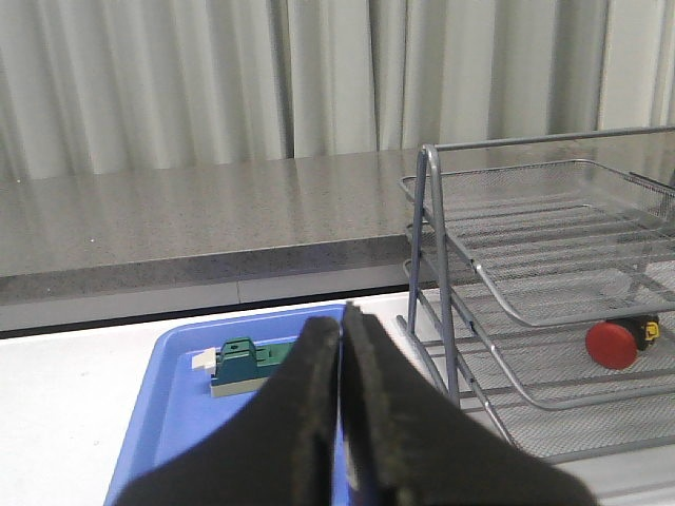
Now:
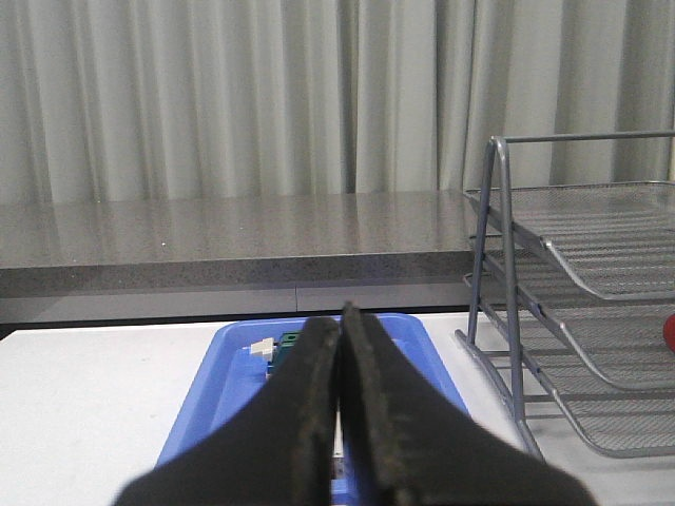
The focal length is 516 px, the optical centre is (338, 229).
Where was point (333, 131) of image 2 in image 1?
[268, 95]
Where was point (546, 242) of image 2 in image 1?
[476, 266]
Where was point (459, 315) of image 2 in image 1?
[399, 296]
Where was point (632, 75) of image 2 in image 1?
[564, 26]
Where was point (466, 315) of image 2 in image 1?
[406, 299]
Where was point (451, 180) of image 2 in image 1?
[391, 141]
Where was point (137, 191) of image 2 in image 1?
[60, 167]
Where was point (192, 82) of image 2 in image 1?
[108, 46]
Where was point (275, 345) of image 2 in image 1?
[218, 355]
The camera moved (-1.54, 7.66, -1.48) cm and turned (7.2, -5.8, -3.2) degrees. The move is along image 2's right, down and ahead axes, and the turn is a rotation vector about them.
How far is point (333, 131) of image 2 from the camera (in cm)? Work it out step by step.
Match in image 1: (268, 95)
Lens distortion: small
Corrected for the turn = (268, 95) rotated by (-7.2, 5.8, 3.2) degrees = (327, 161)
Disparity in y = 161 − 131 = 30 px
Pixels from centre = 161 − 229 = -68 px
Depth = (focal length × move down − pixels from centre × move ahead) / disparity = (516 × 7.66 − (-68) × (-1.48)) / 30 = (3952.56 − 100.64) / 30 = 3851.92 / 30 = 128.4 cm
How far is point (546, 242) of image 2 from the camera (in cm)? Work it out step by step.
Match in image 1: (476, 266)
Lens distortion: small
Corrected for the turn = (476, 266) rotated by (-7.2, 5.8, 3.2) degrees = (533, 344)
Disparity in y = 344 − 242 = 102 px
Pixels from centre = 344 − 229 = 115 px
Depth = (focal length × move down − pixels from centre × move ahead) / disparity = (516 × 7.66 − 115 × (-1.48)) / 102 = (3952.56 − (-170.2)) / 102 = 4122.76 / 102 = 40.4 cm
